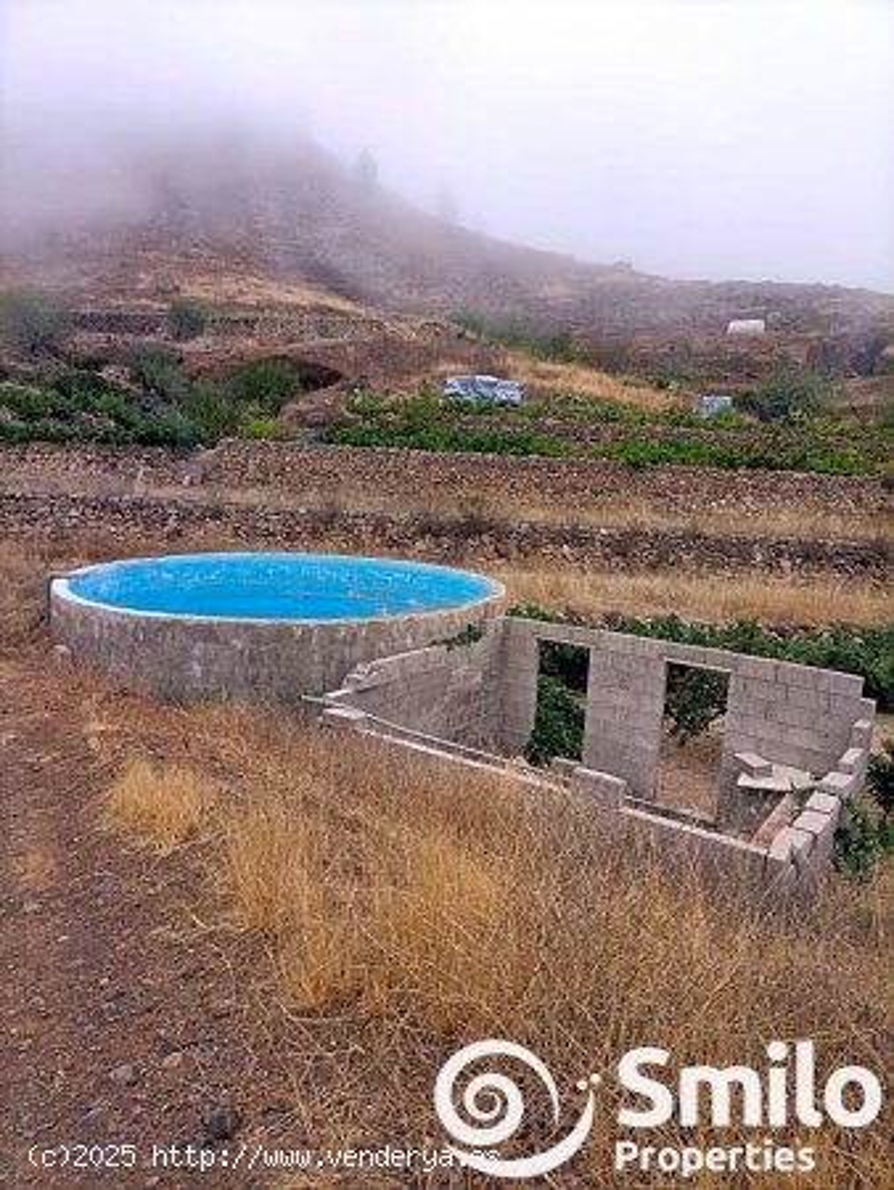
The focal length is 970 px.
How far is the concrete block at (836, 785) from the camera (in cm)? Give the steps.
Endpoints: (822, 778), (856, 792)
Actual span ≈ 27.7 cm
Apparent span = √((856 − 822)² + (792 − 778)²) = 37 px
Depth = focal length × actual span / apparent span = 970 × 27.7 / 37 = 726.2 cm
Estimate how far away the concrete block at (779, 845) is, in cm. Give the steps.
Endpoints: (787, 826), (783, 863)
Actual span ≈ 21.5 cm
Apparent span = √((787 − 783)² + (863 − 826)²) = 37 px
Depth = focal length × actual span / apparent span = 970 × 21.5 / 37 = 563.6 cm
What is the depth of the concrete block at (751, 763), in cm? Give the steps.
Endpoints: (734, 754), (771, 774)
Actual span ≈ 35.6 cm
Apparent span = √((771 − 734)² + (774 − 754)²) = 42 px
Depth = focal length × actual span / apparent span = 970 × 35.6 / 42 = 822.2 cm
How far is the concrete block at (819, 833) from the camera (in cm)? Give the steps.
Endpoints: (815, 811), (815, 854)
Actual span ≈ 28.2 cm
Apparent span = 854 − 811 = 43 px
Depth = focal length × actual span / apparent span = 970 × 28.2 / 43 = 636.1 cm
